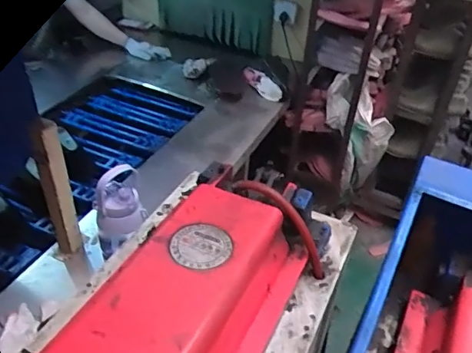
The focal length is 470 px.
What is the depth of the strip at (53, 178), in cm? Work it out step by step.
Opposite edges: (40, 118), (72, 254)
Real span ≈ 30.0 cm
Apparent span = sqrt((72 - 40)^2 + (254 - 118)^2) = 140 px
Distance from the camera = focal length * real span / apparent span = 470 * 30.0 / 140 = 100.7 cm
